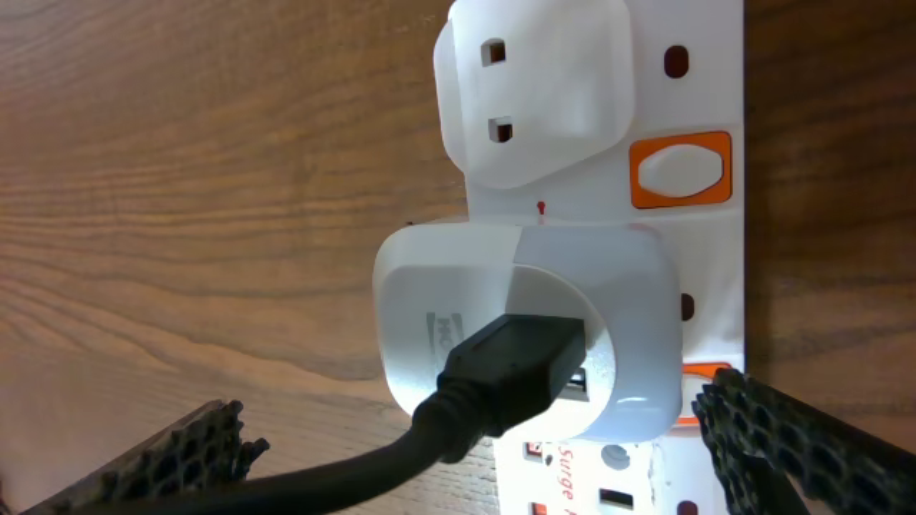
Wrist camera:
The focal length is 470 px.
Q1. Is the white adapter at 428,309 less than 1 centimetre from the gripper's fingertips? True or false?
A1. False.

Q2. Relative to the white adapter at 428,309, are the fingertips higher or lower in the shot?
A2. Lower.

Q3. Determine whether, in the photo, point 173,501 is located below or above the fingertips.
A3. Below.

